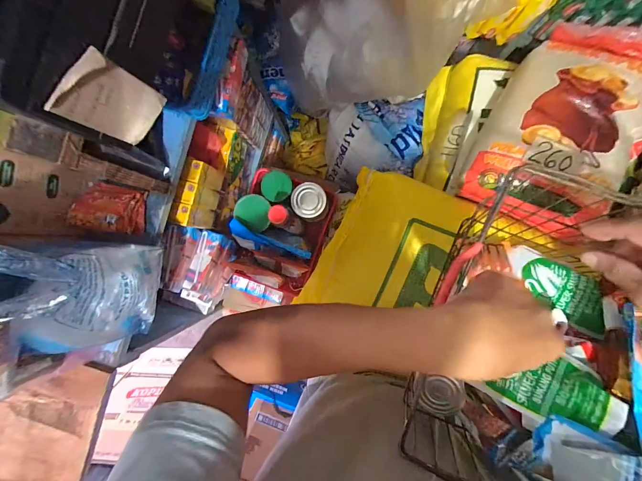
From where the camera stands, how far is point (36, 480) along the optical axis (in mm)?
432

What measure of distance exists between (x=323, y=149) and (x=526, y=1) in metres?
0.577

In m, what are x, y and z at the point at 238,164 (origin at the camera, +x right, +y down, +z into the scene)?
(-0.190, -0.174, 0.663)

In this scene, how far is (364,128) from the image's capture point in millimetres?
724

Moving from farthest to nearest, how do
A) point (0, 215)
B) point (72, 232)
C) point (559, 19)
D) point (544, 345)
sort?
point (559, 19)
point (72, 232)
point (0, 215)
point (544, 345)

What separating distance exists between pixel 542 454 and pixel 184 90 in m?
0.564

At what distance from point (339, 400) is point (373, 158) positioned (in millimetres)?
580

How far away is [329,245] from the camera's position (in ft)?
1.863

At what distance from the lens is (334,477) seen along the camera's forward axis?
0.242m

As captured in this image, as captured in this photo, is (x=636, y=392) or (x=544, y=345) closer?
(x=544, y=345)

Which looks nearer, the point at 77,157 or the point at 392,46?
the point at 77,157

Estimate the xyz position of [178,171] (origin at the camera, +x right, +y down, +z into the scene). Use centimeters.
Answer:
(-21.3, -10.4, 43.0)

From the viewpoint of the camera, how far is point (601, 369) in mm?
330

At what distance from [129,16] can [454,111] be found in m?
0.593

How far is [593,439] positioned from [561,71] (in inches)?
20.16

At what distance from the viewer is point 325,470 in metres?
0.247

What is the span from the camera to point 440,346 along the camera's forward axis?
0.206 metres

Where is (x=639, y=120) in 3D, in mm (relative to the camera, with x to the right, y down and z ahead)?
(512, -193, 462)

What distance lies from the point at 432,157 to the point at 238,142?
1.431ft

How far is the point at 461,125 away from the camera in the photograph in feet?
1.932

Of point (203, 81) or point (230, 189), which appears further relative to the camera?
point (230, 189)

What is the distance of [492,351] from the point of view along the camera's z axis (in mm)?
205

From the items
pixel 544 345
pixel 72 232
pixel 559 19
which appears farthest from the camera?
pixel 559 19
